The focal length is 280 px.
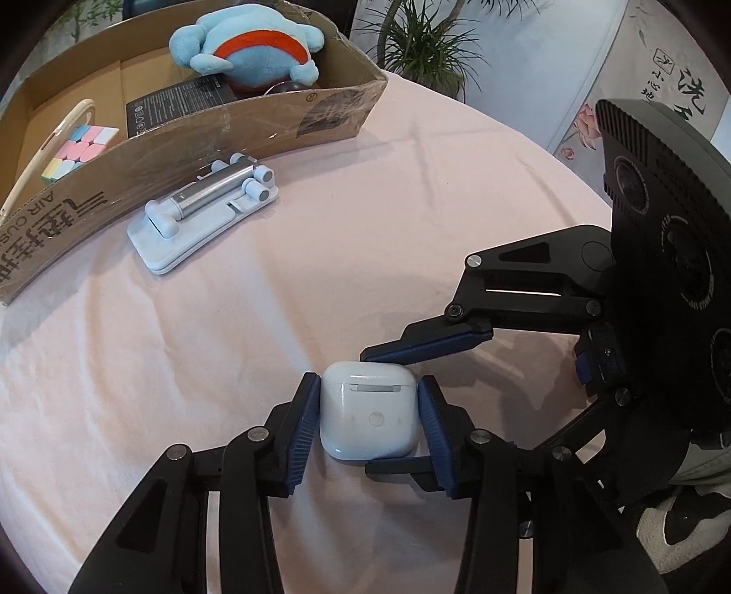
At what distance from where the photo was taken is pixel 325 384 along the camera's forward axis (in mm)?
111

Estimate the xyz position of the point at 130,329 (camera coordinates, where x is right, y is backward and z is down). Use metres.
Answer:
(-0.131, -0.116, 0.013)

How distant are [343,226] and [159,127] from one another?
14.7 cm

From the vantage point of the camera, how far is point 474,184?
0.27 meters

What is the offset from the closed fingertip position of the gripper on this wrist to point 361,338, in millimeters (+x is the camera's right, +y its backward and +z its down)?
(-2, -16, -18)

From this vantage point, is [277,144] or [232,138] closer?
[232,138]

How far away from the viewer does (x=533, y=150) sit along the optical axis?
0.45 metres

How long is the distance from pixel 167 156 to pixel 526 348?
28.0cm

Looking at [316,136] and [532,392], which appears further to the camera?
[316,136]

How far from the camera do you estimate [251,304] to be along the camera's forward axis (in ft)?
0.47

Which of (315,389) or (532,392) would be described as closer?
(315,389)

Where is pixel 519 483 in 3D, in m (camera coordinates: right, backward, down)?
(0.044, -0.061, 0.051)

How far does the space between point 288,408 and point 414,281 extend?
0.376ft

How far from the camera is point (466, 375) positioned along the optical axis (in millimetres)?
148

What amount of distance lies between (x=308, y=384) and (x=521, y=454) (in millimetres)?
81

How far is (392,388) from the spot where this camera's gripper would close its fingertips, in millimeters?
25

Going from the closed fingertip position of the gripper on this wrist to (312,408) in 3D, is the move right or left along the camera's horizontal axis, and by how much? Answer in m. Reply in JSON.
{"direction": "left", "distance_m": 0.020}

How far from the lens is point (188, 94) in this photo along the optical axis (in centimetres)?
15.6

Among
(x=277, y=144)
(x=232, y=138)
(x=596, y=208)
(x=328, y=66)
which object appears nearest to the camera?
(x=232, y=138)

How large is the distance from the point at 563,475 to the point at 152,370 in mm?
172

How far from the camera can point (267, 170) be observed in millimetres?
170

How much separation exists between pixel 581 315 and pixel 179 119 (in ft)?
0.77

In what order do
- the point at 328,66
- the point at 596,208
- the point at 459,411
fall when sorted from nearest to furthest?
the point at 459,411 → the point at 328,66 → the point at 596,208

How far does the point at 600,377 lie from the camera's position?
71mm

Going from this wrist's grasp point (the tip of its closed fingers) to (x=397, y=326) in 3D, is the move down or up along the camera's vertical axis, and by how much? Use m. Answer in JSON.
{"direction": "up", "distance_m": 0.023}

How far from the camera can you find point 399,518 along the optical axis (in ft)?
0.33

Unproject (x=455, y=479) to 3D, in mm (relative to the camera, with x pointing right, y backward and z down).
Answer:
(24, -62, 46)
